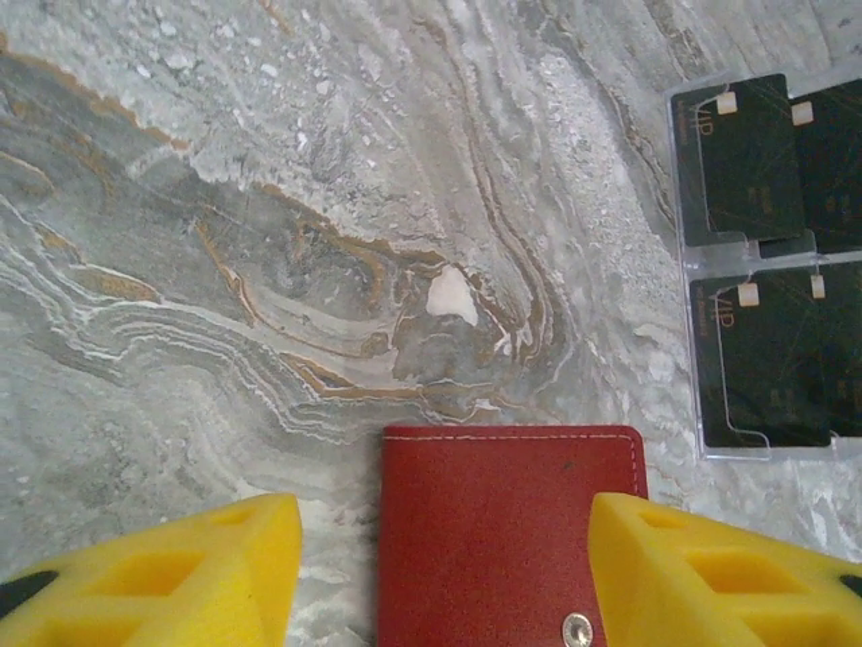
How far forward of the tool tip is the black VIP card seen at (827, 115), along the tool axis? About 8.7 inches, forward only.
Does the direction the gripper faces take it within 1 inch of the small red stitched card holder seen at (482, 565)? Nope.
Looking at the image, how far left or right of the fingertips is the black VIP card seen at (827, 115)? My estimate is 7.7 inches right.
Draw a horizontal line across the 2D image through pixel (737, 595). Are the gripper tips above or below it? In the 2D image, the gripper tips are above pixel (737, 595).
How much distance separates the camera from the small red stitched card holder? The depth is 5.4 inches.
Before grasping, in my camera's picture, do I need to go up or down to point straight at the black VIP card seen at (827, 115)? Should be up.
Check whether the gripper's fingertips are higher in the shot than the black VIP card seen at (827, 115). Nope.
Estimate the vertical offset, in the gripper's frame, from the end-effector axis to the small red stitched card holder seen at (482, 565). Go 1.7 inches down.
